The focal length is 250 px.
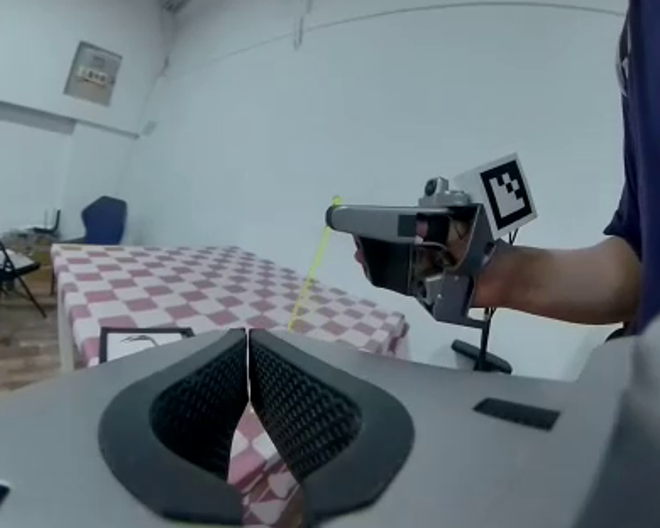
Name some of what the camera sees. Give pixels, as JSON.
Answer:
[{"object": "stick", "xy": [313, 268]}]

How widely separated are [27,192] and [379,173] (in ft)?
9.341

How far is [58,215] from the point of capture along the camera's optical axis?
143.3cm

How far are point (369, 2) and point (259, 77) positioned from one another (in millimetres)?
792

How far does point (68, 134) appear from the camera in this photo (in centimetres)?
130.9

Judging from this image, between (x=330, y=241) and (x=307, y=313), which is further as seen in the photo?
(x=330, y=241)

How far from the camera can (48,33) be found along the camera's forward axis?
0.670 meters

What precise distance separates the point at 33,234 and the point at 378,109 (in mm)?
2752

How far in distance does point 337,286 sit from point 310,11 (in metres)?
1.618

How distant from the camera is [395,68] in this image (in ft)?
3.251

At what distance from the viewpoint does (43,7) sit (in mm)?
497

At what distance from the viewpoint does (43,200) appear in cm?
132.7

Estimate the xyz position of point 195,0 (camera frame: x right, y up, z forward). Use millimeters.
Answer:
(-1142, 2584, 1419)

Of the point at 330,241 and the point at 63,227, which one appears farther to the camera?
the point at 63,227

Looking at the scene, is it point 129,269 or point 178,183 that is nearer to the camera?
point 129,269

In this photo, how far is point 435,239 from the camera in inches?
9.24

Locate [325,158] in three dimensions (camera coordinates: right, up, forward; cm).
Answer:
(-0.3, 50.6, 118.5)

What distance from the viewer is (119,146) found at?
176.6 centimetres
